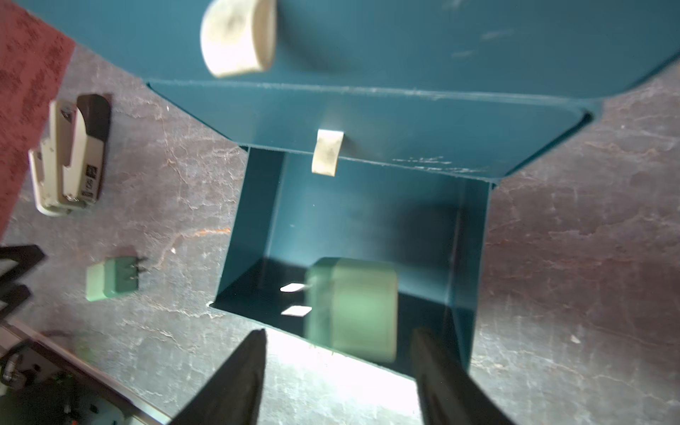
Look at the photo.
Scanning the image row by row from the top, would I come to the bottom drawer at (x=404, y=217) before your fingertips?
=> yes
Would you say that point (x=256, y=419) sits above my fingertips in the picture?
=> no
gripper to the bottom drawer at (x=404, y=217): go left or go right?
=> right
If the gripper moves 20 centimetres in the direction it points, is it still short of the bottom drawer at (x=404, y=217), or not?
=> no
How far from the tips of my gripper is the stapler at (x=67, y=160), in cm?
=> about 44.8 centimetres
